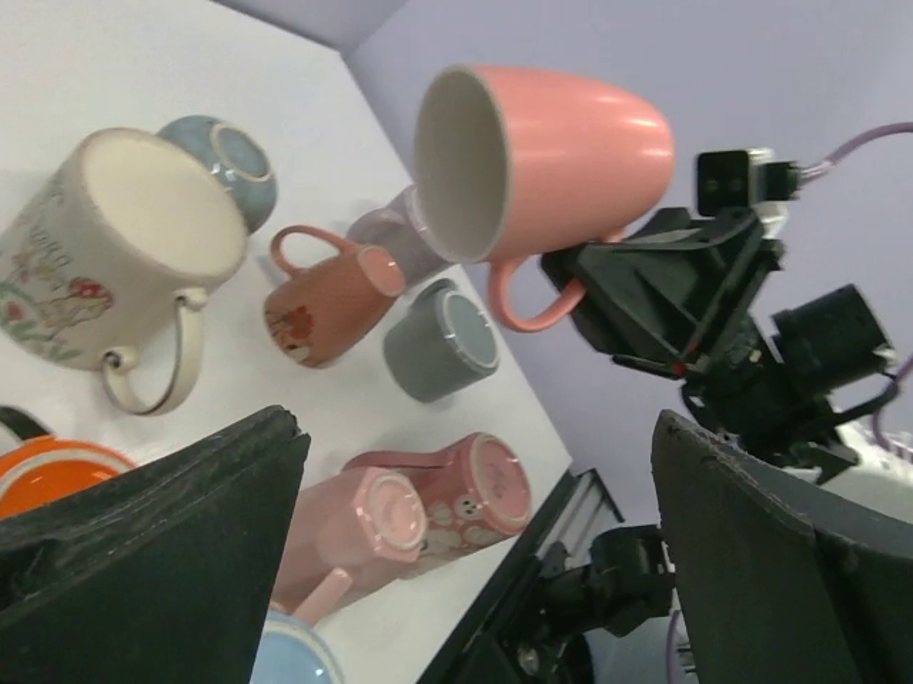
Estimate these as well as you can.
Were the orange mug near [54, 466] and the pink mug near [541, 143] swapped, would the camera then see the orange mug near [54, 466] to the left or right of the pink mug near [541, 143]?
right
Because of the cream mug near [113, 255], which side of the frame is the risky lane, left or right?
left
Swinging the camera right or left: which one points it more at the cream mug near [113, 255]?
left
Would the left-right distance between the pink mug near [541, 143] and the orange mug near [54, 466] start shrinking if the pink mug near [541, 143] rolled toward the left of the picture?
yes
